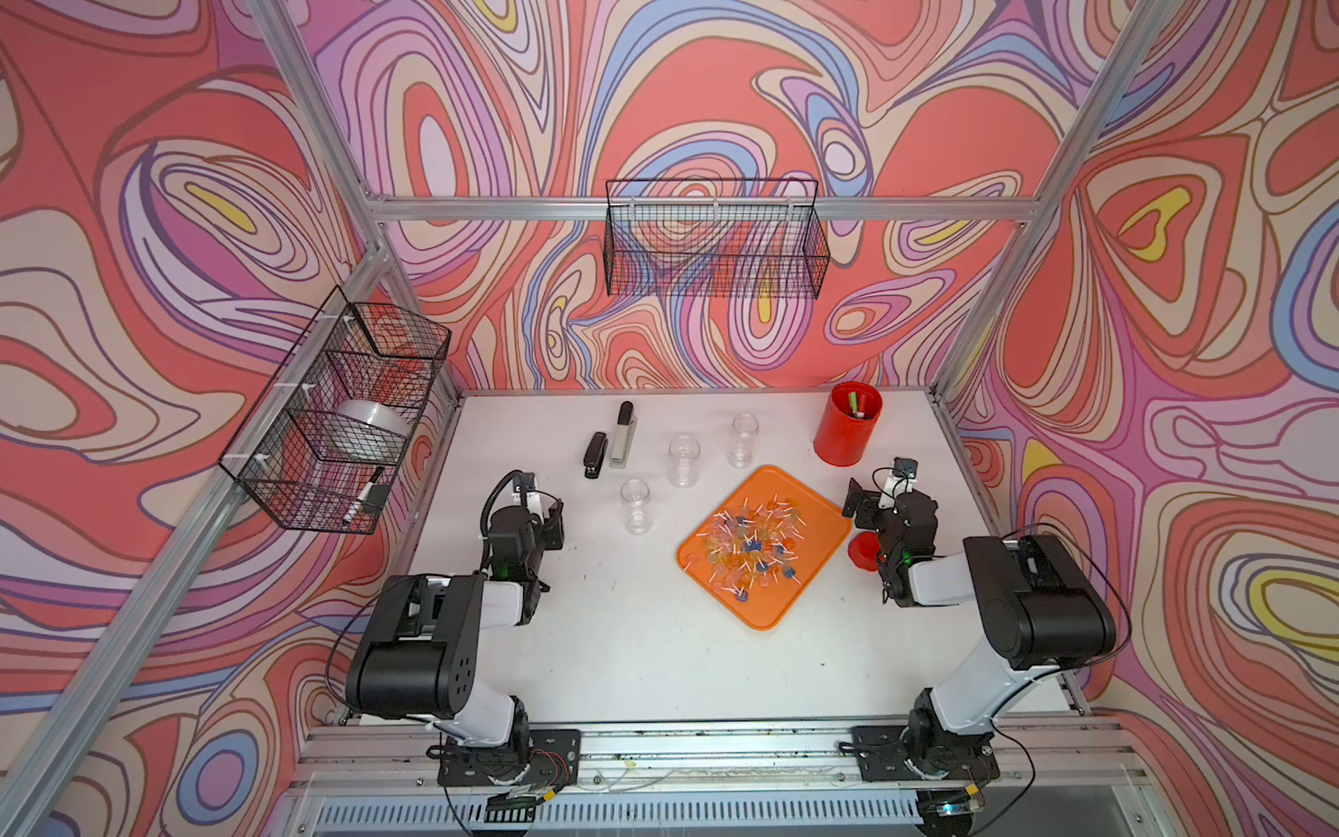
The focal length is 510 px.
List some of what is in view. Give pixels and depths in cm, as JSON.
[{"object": "white roll in basket", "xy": [356, 428], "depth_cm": 71.1}]
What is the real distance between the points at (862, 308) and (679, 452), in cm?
51.3
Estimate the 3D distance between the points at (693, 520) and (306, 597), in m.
0.65
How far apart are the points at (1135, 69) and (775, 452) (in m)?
0.81
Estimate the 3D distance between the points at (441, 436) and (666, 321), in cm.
58.9
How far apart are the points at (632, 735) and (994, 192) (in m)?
1.11
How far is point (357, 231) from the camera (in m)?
0.90
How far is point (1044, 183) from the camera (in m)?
0.89
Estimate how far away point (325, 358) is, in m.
0.76
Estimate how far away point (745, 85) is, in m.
0.80
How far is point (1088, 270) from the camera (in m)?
0.82
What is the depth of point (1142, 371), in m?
0.72
